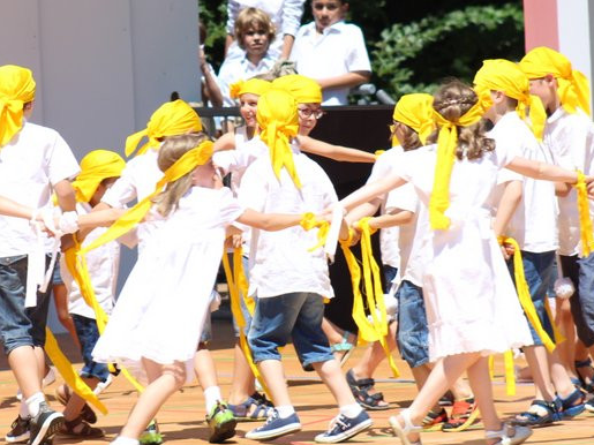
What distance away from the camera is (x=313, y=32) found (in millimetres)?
26296

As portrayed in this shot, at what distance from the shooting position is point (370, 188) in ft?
58.3

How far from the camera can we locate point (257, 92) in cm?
1952

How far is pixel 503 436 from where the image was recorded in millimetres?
17184

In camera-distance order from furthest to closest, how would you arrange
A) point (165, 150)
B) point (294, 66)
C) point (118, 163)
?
point (294, 66)
point (118, 163)
point (165, 150)

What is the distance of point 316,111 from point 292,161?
152 cm

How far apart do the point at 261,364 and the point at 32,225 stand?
1.27m

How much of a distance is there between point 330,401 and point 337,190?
13.9 feet

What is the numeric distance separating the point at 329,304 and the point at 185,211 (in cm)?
739

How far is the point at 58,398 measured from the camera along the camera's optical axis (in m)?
20.9

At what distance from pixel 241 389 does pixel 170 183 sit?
3.31 metres

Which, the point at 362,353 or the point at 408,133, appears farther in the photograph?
the point at 362,353

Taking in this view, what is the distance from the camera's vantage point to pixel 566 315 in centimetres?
1982

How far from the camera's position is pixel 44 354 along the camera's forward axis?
20.2 meters

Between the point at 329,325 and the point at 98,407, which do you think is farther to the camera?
the point at 329,325

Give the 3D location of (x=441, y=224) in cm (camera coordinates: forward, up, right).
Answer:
(1678, -1, 64)

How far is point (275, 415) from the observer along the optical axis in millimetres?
18620

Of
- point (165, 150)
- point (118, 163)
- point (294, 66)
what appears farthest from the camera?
point (294, 66)

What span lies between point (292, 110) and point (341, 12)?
771 cm

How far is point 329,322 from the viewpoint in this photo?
23.6 meters

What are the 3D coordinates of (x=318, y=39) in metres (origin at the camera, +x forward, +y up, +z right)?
(26.11, 1.25, 0.15)

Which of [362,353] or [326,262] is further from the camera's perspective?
[362,353]

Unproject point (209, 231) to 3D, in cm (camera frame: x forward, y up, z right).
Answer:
(1684, -4, -39)
